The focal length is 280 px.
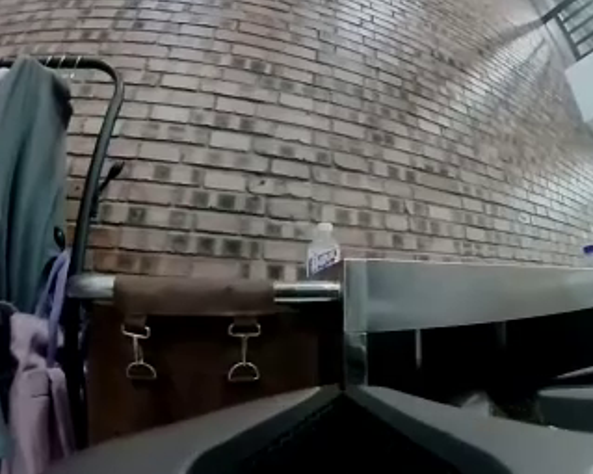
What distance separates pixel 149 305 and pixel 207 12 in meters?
1.08

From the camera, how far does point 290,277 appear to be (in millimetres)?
735

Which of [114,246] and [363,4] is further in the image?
[363,4]

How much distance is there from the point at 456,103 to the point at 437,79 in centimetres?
14.0

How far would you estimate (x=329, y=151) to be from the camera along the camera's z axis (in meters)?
0.85

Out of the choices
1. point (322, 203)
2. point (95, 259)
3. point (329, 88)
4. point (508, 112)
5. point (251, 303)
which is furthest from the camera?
point (508, 112)

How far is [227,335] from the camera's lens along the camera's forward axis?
26.5cm

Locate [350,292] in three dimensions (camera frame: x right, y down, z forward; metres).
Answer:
(0.054, 0.057, 0.277)

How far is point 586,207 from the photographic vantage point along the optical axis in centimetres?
131.3

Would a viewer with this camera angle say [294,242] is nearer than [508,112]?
Yes

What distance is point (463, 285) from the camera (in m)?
0.30

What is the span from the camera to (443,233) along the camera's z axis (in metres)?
0.90

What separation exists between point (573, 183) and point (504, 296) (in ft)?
6.15

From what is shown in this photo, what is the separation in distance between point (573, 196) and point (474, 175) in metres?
1.04

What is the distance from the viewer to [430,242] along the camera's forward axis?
2.860 feet

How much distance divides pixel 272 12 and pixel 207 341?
1.16 m

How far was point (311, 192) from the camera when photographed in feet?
2.64

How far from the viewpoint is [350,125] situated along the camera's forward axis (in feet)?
2.92

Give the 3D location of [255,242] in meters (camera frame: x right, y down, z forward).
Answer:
(-0.107, 0.014, 0.735)

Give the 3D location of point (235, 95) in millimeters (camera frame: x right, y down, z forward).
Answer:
(-193, -426, 813)

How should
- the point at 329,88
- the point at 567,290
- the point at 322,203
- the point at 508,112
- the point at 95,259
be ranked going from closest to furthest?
the point at 567,290 → the point at 95,259 → the point at 322,203 → the point at 329,88 → the point at 508,112

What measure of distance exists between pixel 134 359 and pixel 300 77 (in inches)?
36.54

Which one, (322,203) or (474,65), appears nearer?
(322,203)
